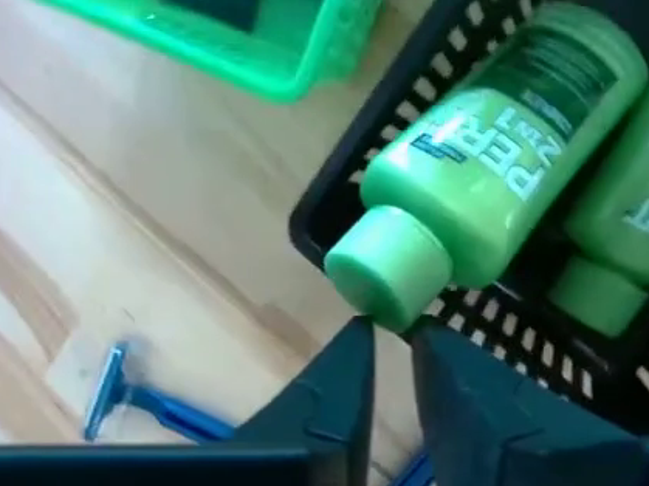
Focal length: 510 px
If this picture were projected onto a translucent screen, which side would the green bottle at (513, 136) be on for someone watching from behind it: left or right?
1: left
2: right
1: left
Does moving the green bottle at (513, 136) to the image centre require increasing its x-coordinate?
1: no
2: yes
1: no
